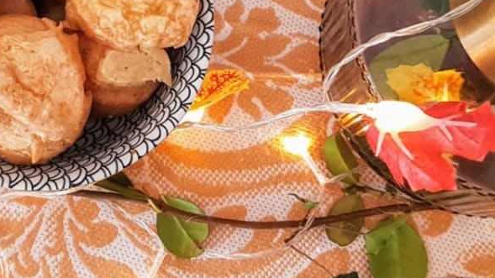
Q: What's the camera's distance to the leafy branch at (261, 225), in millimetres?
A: ~529 mm
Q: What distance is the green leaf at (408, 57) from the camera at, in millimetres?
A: ~500 mm
